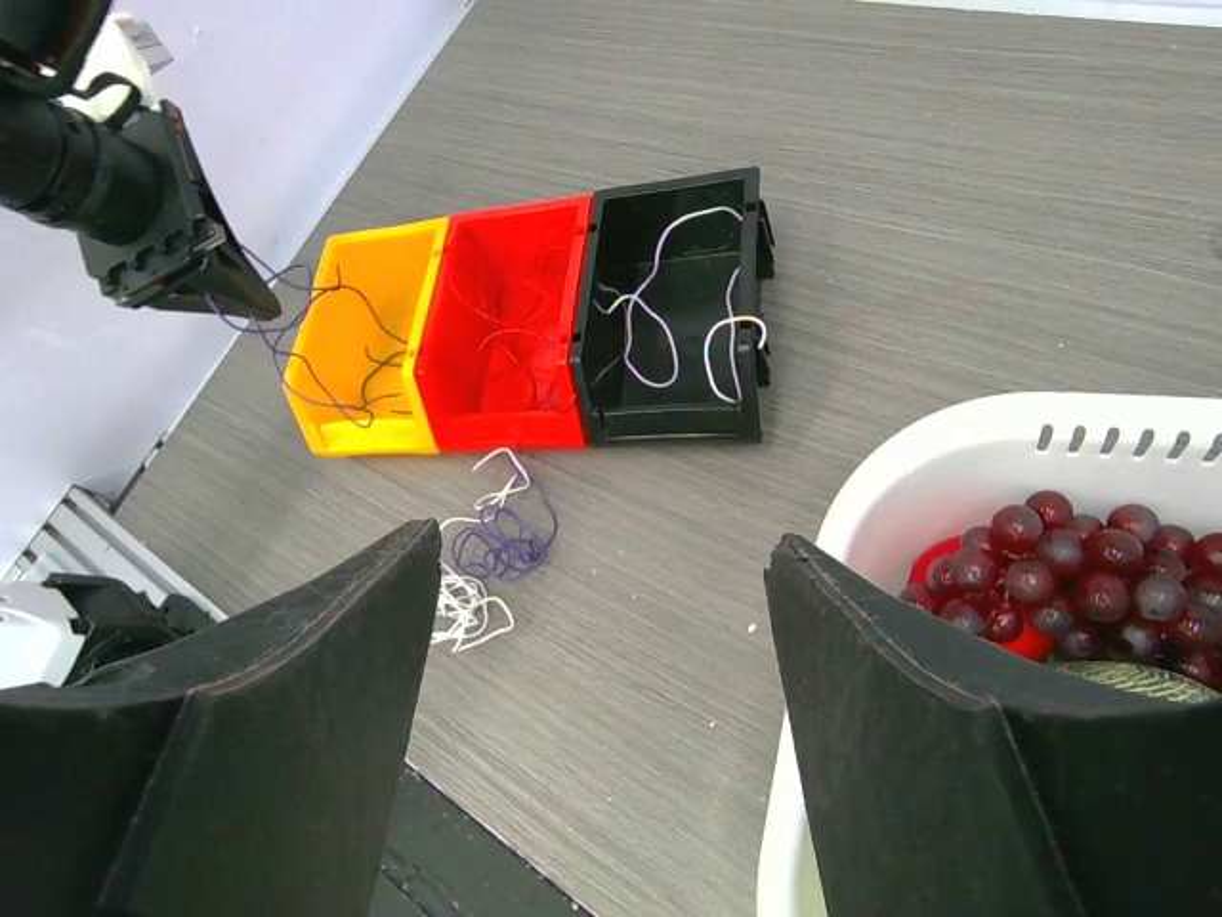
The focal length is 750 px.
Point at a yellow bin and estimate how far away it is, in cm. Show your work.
Pixel: (350, 381)
Opposite edges: (358, 453), (369, 232)
Span in the image = sqrt((369 - 358)^2 + (453 - 232)^2) = 221 px
Actual span: about 18.2 cm
Distance from the camera = focal length * actual span / span in the image = 750 * 18.2 / 221 = 61.8 cm
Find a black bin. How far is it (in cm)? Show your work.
Pixel: (642, 396)
Opposite edges: (672, 180), (672, 436)
Span in the image = 436 - 180 = 256 px
Actual span: about 18.0 cm
Distance from the camera = focal length * actual span / span in the image = 750 * 18.0 / 256 = 52.7 cm
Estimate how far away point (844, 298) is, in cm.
52.5
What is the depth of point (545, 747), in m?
0.476
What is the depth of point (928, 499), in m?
0.345
